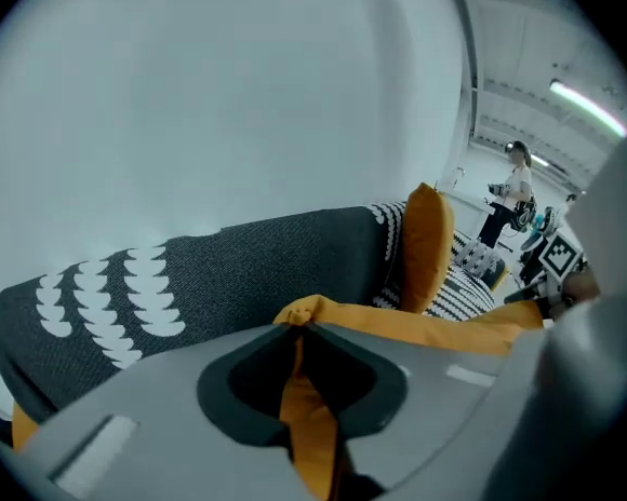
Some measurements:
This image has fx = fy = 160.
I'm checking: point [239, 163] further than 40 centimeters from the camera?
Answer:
no
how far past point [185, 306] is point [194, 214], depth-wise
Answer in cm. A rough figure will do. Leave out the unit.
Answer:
3
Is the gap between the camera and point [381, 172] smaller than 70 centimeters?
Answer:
yes
